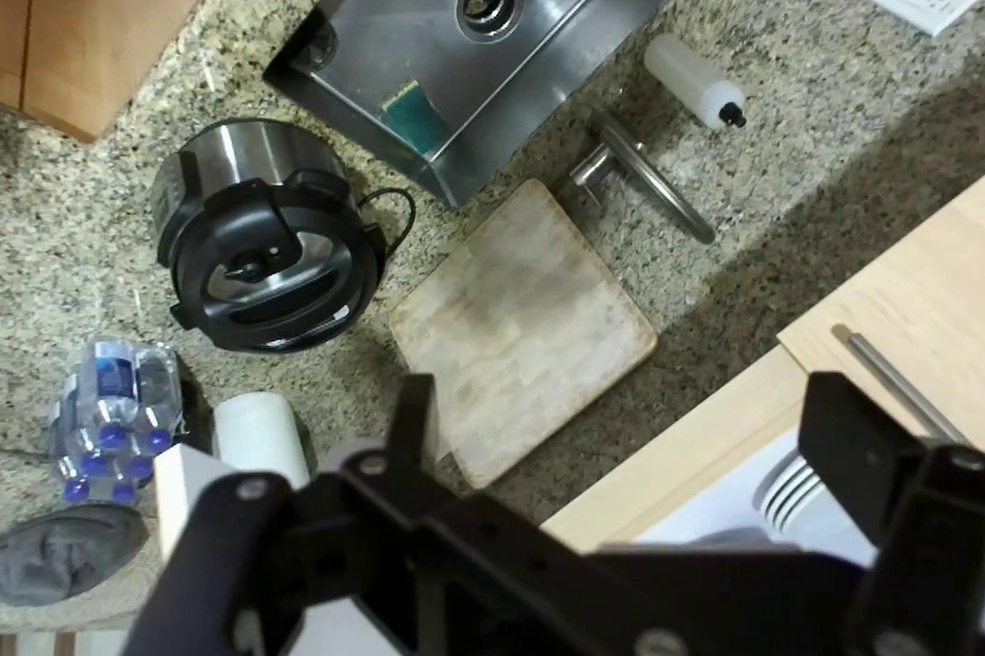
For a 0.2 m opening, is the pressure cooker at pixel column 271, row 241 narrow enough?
No.
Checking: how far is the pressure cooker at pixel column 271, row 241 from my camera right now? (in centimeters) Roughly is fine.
70 cm.
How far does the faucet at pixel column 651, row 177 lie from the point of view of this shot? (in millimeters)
782 mm.
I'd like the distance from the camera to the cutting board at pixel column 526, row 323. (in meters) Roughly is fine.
1.06 m.
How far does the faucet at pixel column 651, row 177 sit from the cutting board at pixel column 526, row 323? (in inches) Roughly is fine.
14 in.
